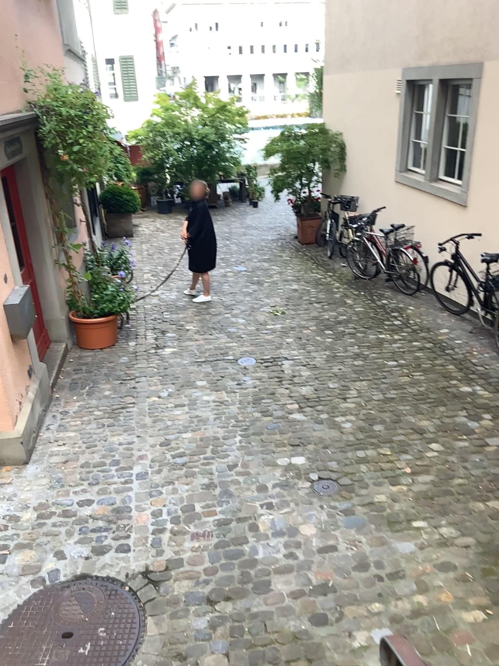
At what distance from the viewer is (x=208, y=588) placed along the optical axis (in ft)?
9.43

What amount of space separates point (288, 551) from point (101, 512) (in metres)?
1.19

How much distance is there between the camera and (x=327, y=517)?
10.9 ft

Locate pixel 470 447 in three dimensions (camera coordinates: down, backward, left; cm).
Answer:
(87, -395, -158)

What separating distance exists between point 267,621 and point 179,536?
2.57ft

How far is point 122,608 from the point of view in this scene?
9.12 feet

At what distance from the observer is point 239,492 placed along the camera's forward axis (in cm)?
358

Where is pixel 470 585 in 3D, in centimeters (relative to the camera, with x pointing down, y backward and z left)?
(131, -281, -112)

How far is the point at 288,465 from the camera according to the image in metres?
3.83

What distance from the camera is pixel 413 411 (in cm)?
449

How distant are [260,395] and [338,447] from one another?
101cm

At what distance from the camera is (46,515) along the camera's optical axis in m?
3.42

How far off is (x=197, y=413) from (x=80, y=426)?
36.5 inches

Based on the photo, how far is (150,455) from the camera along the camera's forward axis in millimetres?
3996

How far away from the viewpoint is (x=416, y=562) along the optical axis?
296 centimetres

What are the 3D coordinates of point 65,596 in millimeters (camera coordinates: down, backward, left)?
(1396, -2869, 949)

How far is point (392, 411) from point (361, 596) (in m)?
1.96
